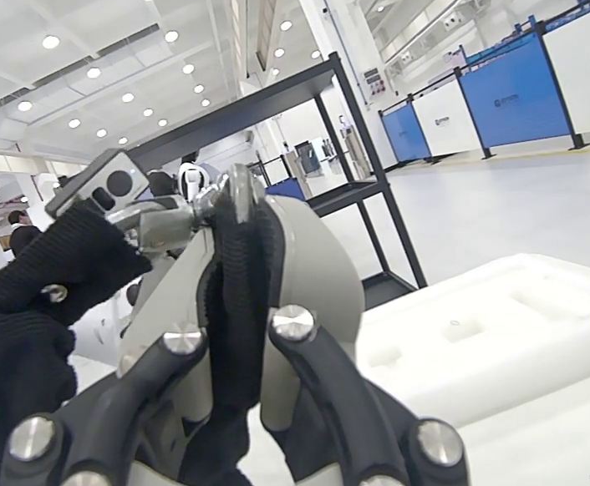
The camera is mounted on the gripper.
Q: Is the point at [94, 86] more distant from the camera than 20 m?
A: no
Q: The point at [422, 386] closer than 0.2 m to the lens?
A: no
Q: Given the point at [436, 91] and the point at [509, 448], return the one farther from the camera.
A: point at [436, 91]
Q: Measure the point at [45, 102] to the point at [436, 91], straight line. Give it in meters.
A: 6.55
Q: So how far away from us is the point at [45, 102] in this picture in meters?
A: 6.70
Q: Camera-to-point at [461, 230] range in meters?
A: 2.92
Q: depth from camera for the point at [447, 220]
Give it in meters.
A: 3.29
Q: How far is the point at [422, 386] from the point at [461, 230] in meters?
A: 2.73
